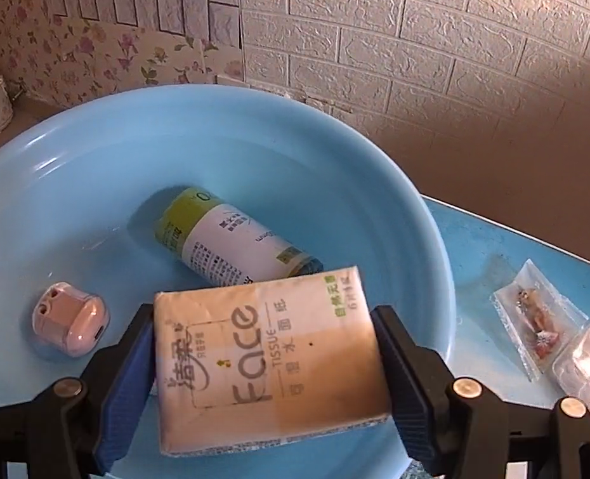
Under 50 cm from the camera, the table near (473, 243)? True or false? True
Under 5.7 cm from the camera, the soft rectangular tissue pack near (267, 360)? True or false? False
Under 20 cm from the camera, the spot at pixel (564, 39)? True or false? False
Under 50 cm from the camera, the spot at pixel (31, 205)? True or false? True
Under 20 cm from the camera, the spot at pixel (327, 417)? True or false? True
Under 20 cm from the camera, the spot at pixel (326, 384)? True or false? True
